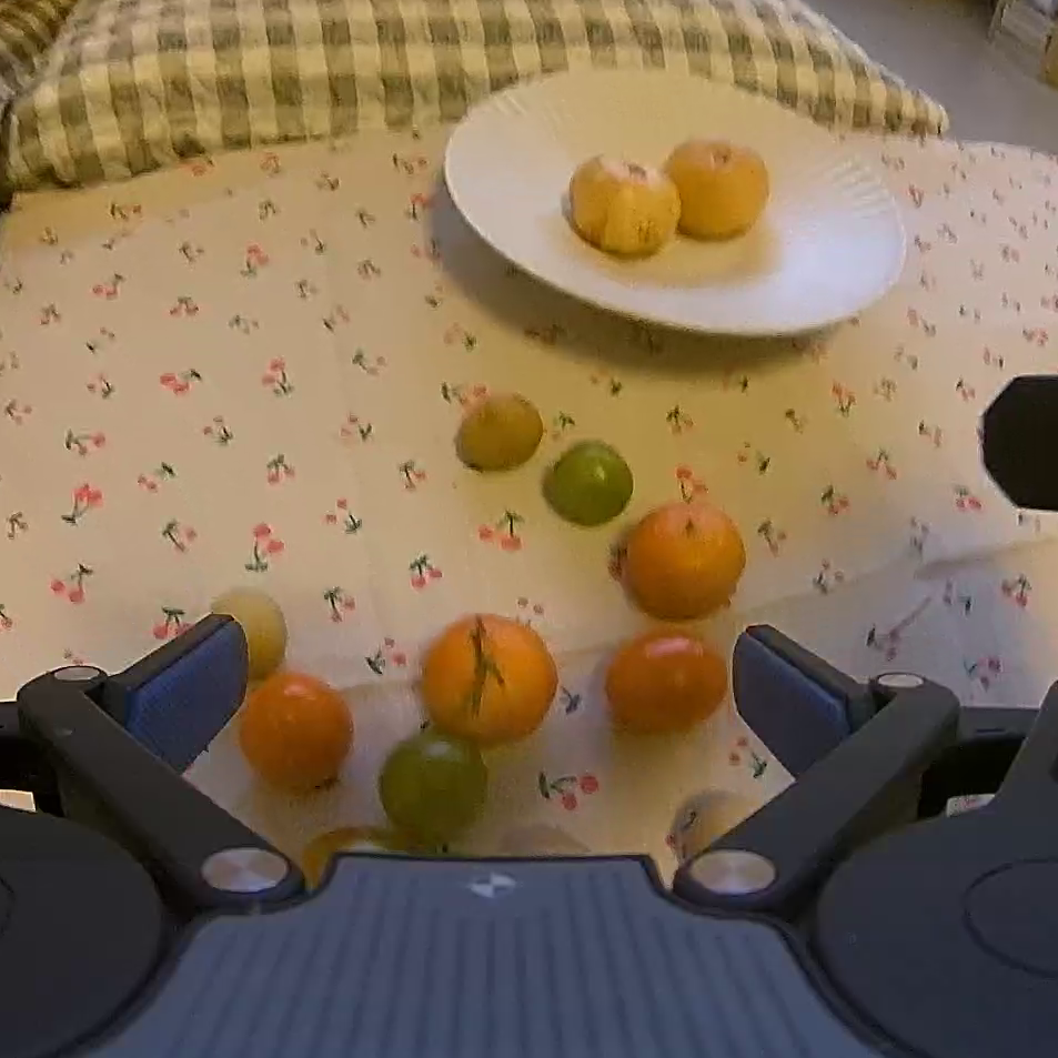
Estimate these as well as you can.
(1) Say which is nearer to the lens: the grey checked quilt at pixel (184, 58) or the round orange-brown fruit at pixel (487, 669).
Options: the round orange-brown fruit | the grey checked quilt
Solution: the round orange-brown fruit
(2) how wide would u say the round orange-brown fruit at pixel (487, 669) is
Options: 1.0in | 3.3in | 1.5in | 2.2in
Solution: 1.5in
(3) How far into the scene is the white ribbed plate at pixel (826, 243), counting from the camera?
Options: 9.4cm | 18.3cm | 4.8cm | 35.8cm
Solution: 35.8cm
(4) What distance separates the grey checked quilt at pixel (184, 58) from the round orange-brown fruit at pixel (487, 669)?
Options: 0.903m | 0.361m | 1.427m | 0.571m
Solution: 0.361m
